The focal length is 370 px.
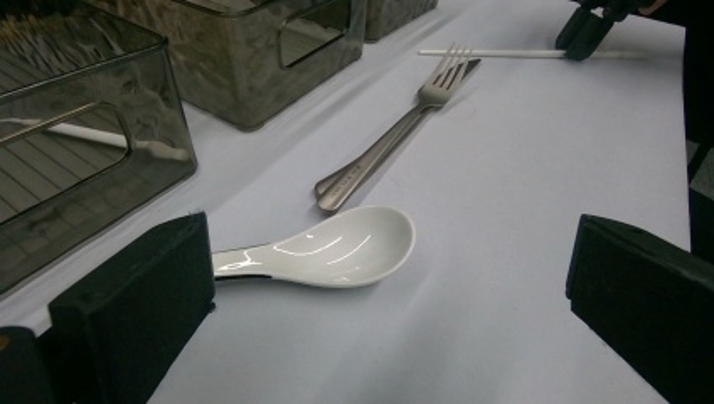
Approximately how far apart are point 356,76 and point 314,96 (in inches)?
1.91

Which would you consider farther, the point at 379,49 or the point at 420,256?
the point at 379,49

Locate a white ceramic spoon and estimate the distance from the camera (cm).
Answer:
(337, 248), 18.9 cm

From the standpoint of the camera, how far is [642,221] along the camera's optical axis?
221 millimetres

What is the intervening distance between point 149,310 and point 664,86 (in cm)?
44.8

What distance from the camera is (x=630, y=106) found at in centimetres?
31.3

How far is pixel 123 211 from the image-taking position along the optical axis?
0.618 ft

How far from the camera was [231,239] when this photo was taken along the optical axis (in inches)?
7.41

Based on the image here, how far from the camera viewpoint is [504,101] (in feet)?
0.985

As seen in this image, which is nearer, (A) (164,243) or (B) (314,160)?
(A) (164,243)

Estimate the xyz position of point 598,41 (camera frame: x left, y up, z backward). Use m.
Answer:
(-0.228, 0.152, -0.342)

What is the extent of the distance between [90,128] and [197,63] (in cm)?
8.0

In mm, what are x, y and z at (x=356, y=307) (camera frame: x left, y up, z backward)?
(0, -48, -169)

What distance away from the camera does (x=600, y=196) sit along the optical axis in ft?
0.764

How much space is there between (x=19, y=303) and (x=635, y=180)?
13.84 inches

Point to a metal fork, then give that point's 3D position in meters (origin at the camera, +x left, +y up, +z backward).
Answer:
(404, 127), at (-0.034, 0.053, -0.258)

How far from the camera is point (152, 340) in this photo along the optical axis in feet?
0.212

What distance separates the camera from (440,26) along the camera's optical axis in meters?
0.395

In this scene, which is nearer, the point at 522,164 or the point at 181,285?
the point at 181,285
